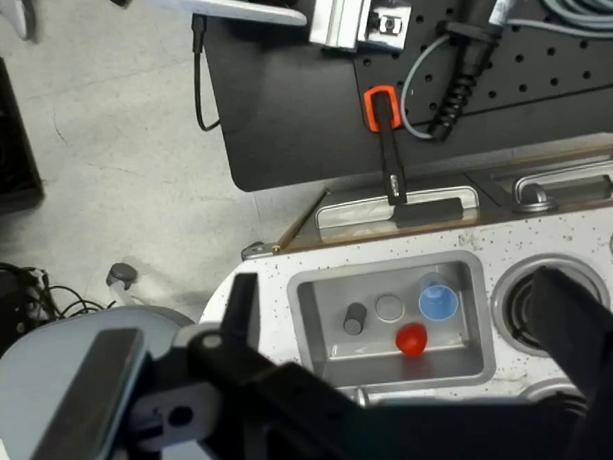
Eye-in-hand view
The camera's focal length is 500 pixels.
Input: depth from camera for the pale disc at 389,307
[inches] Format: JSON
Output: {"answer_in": 29.0}
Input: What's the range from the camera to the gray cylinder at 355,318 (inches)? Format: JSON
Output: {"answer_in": 27.6}
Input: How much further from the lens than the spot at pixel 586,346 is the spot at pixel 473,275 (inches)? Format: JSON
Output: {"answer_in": 19.1}
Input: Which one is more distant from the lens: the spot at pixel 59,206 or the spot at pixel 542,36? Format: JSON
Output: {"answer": "spot at pixel 59,206"}
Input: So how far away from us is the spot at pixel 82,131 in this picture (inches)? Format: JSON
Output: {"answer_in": 51.6}
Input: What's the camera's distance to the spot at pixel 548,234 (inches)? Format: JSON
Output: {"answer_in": 23.1}
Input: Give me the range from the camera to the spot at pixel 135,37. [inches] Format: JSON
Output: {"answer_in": 48.1}
